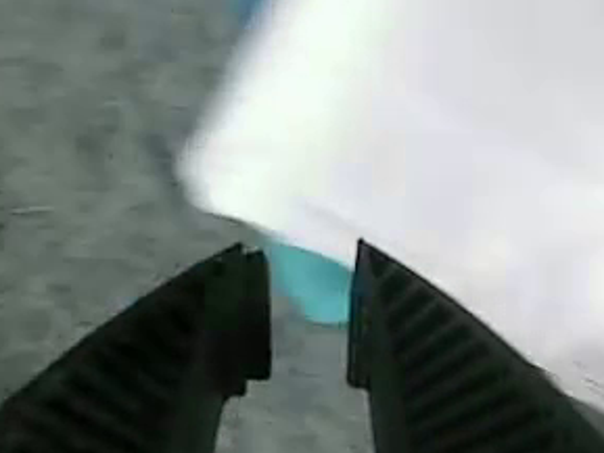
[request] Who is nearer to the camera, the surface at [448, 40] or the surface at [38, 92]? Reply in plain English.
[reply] The surface at [448, 40].
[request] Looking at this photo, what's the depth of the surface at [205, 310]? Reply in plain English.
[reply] Around 122 mm.
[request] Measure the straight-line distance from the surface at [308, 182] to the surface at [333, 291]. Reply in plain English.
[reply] It comes to 51 mm.
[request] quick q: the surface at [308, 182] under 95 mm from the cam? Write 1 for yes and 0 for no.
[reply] 0
